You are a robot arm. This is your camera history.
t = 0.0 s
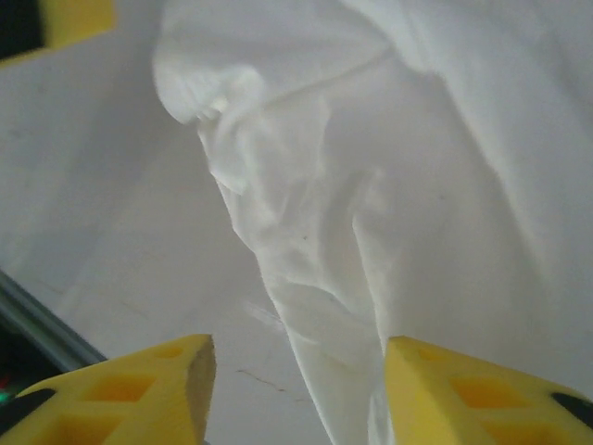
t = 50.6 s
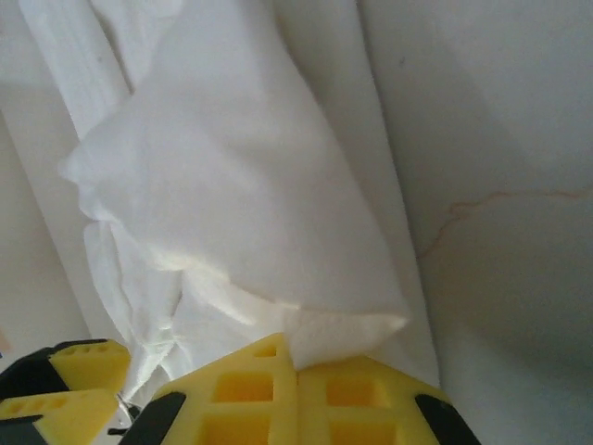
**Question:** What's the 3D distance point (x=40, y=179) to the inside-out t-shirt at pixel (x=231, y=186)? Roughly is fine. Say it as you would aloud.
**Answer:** Fifty-four centimetres.

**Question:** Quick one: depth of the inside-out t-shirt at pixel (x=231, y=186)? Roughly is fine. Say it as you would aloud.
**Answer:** Nine centimetres.

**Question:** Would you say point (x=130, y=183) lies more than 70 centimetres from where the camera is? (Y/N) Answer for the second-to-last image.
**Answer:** N.

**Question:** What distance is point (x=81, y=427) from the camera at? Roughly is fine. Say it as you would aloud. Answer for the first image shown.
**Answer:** Six centimetres.

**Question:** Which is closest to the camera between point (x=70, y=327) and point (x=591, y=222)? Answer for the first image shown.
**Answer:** Point (x=591, y=222).

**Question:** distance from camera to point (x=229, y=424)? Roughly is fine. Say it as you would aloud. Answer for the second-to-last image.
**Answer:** Twenty-six centimetres.

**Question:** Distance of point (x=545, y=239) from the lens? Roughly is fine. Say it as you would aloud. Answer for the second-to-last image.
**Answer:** Eighteen centimetres.

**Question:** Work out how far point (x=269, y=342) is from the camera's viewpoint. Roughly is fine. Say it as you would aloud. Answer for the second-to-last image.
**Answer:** Twenty-five centimetres.

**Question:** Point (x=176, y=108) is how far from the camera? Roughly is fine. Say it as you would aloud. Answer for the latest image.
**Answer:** Ten centimetres.

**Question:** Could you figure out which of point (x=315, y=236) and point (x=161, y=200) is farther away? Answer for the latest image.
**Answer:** Point (x=161, y=200).

